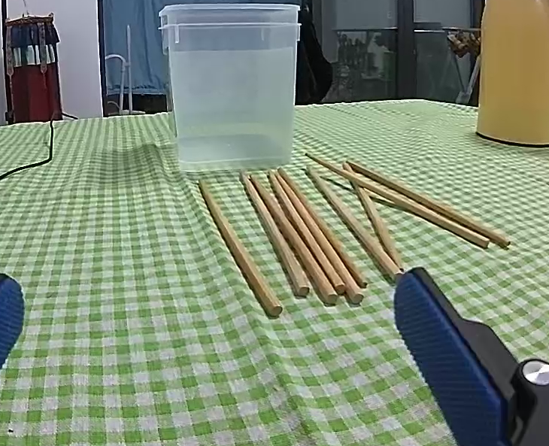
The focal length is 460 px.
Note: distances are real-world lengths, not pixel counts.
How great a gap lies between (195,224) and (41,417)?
0.212 meters

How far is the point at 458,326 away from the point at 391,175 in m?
0.405

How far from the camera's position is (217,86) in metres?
0.461

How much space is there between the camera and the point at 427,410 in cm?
17.5

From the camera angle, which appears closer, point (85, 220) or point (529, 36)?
point (85, 220)

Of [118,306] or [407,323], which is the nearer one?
[407,323]

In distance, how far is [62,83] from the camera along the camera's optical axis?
6.099ft

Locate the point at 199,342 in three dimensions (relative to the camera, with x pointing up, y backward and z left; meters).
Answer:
(-0.059, -0.220, 0.035)

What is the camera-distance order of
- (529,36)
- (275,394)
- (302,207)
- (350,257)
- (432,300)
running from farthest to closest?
(529,36) → (302,207) → (350,257) → (275,394) → (432,300)

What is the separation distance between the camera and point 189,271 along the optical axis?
28.7 centimetres

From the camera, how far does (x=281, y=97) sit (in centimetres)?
48.7

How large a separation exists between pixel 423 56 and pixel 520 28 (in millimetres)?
2248

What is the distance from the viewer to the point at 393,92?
2.656 m

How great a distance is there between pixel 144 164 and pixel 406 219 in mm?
291

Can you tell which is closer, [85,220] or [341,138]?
[85,220]

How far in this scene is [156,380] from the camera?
0.632 feet

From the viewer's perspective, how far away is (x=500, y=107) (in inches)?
24.36

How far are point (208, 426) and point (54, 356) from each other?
0.085m

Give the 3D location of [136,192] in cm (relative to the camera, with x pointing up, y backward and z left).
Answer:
(2.7, -41.9, 12.9)

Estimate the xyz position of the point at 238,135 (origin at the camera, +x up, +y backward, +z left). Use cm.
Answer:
(9.4, -48.8, 3.8)

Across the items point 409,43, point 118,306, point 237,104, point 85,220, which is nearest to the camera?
point 118,306

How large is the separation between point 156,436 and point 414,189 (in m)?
0.350

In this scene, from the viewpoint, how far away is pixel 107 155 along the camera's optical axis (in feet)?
1.767
